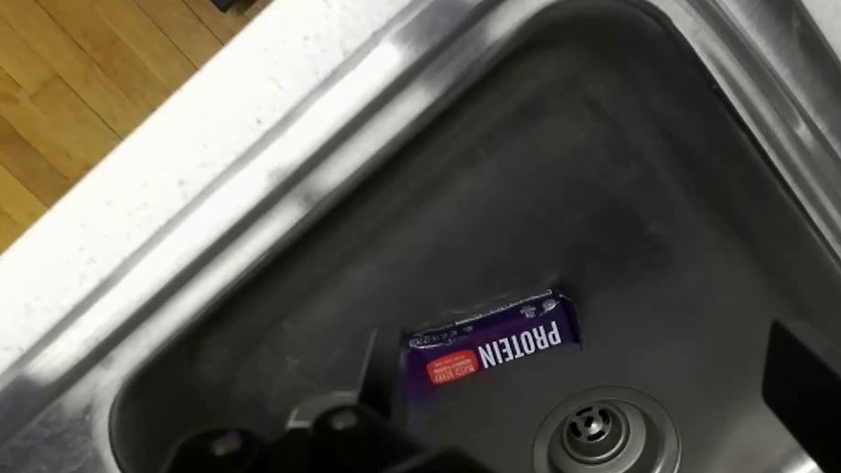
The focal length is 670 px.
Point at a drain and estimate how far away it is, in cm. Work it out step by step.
Pixel: (606, 437)
Edges: (534, 448), (676, 436)
Size in pixels = sqrt((676 - 534)^2 + (448 - 436)^2) = 143 px
True size ≈ 11.0 cm
Depth = focal length * true size / size in pixels = 670 * 11.0 / 143 = 51.5 cm
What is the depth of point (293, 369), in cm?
47.0
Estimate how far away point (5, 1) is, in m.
1.06
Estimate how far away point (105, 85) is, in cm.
111.1
